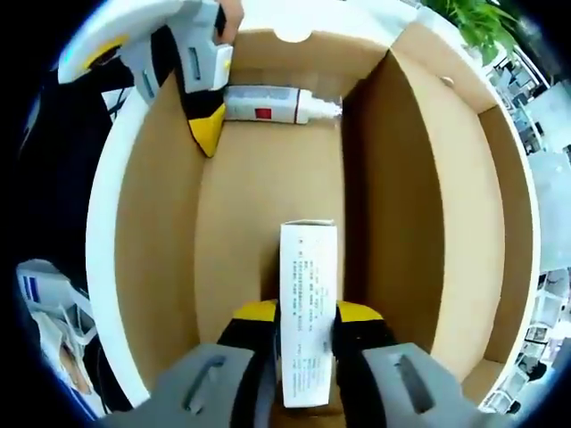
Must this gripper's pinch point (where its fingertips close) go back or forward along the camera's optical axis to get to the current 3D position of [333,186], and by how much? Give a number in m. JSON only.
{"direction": "forward", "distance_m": 0.033}

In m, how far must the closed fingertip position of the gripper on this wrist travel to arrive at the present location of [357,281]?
0.043

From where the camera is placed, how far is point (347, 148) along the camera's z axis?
0.168m

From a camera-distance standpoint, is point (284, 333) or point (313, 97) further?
point (313, 97)

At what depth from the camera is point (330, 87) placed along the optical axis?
0.146 meters

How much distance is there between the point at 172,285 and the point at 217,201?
0.079 metres

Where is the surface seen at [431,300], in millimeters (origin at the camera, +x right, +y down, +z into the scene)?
(70, 44, 74)

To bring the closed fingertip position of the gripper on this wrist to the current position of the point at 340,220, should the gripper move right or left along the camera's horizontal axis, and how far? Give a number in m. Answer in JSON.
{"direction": "right", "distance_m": 0.024}

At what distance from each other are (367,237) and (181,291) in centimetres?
15.5

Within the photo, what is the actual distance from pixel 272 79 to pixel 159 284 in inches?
7.29

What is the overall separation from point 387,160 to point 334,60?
0.315ft

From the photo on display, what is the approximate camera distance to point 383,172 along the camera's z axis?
128mm

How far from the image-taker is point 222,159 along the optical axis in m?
0.157

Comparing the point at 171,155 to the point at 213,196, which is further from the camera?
the point at 213,196

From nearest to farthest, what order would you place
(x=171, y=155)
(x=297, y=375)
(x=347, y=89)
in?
(x=297, y=375) < (x=171, y=155) < (x=347, y=89)

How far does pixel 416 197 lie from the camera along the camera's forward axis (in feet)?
0.309

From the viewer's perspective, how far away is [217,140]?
14.9 centimetres

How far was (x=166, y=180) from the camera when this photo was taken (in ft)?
0.324

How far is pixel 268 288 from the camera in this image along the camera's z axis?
14.3cm

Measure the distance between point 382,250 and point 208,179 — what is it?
0.156 meters

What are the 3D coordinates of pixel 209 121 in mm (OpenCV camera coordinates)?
(-66, -71, 114)

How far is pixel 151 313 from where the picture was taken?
0.243 ft

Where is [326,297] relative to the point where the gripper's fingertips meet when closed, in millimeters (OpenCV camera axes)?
(2, -17, -43)

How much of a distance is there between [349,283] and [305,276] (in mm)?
79

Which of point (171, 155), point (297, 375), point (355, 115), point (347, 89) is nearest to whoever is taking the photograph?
point (297, 375)

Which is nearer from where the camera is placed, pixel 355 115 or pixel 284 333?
pixel 284 333

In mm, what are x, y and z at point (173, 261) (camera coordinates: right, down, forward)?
(-89, 31, 109)
